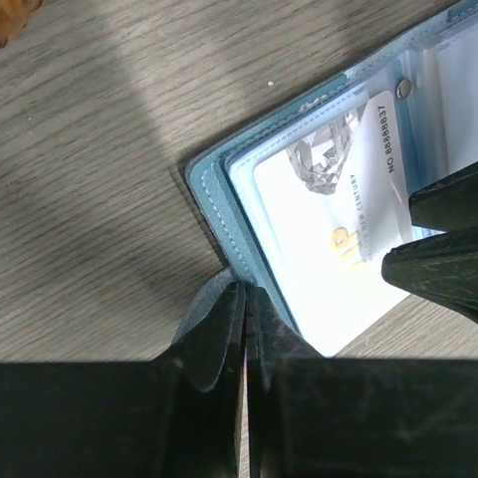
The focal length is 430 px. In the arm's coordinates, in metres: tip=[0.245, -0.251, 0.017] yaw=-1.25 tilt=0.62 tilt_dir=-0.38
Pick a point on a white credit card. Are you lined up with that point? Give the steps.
White credit card: at (337, 226)
Where the gripper would land if it went straight down: (237, 287)
Error right in the picture ≈ 0.033 m
Error up in the picture ≈ 0.022 m
Picture right, in the arm's axes = (cos(yaw), sin(yaw)) = (cos(-1.25), sin(-1.25)) = (0.315, -0.949)
Picture up, in the arm's axes = (-sin(yaw), cos(yaw)) = (0.949, 0.315)
Move = error right · picture right + error up · picture up = 0.033 · (0.315, -0.949) + 0.022 · (0.949, 0.315) = (0.031, -0.024) m
New position = tip + move = (0.245, -0.251) + (0.031, -0.024) = (0.276, -0.275) m
Distance to move = √(0.031² + (-0.024)²) = 0.039 m
Lined up (within 0.02 m)? 0.039 ≥ 0.02, so no
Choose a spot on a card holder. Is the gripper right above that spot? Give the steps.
Card holder: at (472, 72)
Where the gripper would land if it went straight down: (237, 287)
Error right in the picture ≈ 0.083 m
Error up in the picture ≈ 0.072 m
Picture right, in the arm's axes = (cos(yaw), sin(yaw)) = (cos(-1.25), sin(-1.25)) = (0.315, -0.949)
Picture up, in the arm's axes = (-sin(yaw), cos(yaw)) = (0.949, 0.315)
Move = error right · picture right + error up · picture up = 0.083 · (0.315, -0.949) + 0.072 · (0.949, 0.315) = (0.094, -0.056) m
New position = tip + move = (0.245, -0.251) + (0.094, -0.056) = (0.339, -0.307) m
Distance to move = √(0.094² + (-0.056)²) = 0.109 m
Lined up (within 0.02 m)? 0.109 ≥ 0.02, so no
